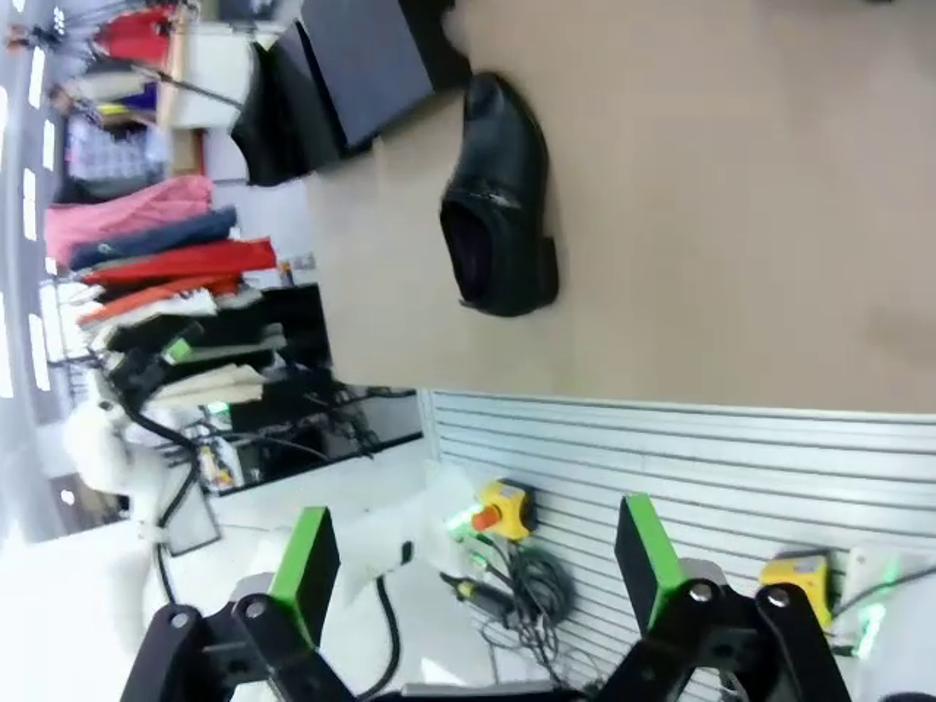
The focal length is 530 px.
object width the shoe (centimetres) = 10.3
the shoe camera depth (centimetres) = 47.9
